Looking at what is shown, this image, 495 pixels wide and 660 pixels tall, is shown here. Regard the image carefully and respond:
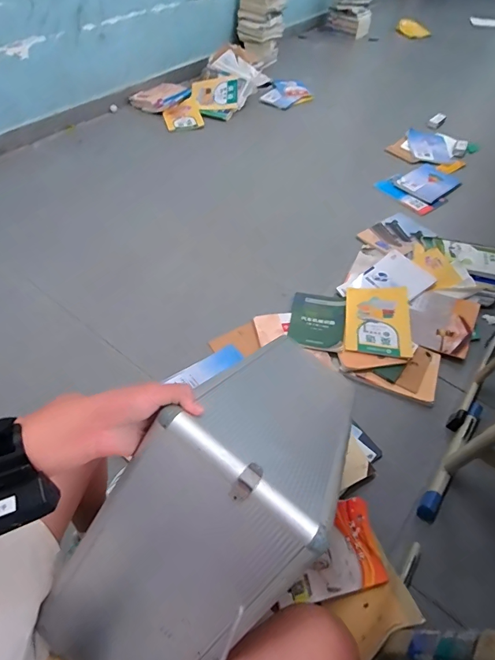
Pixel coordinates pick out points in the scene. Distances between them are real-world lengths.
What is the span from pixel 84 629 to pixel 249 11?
2.856 m

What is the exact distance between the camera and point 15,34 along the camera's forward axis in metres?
1.604

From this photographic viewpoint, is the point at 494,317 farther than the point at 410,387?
Yes

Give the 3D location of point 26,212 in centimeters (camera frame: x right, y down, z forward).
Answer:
(-96.4, -51.2, 166.3)

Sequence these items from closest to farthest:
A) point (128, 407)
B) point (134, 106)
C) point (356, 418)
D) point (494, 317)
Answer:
point (128, 407) → point (356, 418) → point (494, 317) → point (134, 106)

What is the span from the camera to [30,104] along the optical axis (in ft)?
5.807

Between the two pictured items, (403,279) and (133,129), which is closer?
(403,279)

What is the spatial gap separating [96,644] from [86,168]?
1865mm

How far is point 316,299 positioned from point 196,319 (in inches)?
25.99

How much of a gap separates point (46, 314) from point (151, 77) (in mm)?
1487

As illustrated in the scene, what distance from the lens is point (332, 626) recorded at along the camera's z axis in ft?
1.297

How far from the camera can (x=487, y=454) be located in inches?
33.31

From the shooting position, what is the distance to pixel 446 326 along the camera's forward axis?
119.5cm

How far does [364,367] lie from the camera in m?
1.142

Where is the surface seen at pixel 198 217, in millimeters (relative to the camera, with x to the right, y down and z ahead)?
(-241, -548, 1881)

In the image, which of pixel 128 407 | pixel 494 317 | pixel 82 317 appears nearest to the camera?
pixel 128 407

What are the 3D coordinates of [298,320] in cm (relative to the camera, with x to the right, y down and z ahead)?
(16.4, -3.1, 124.7)

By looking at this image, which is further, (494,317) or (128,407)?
(494,317)

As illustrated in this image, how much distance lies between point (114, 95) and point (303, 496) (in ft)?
7.520

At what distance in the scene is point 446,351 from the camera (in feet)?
3.861

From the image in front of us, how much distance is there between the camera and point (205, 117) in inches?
80.21

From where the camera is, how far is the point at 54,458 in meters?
0.340

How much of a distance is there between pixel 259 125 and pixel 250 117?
87 mm
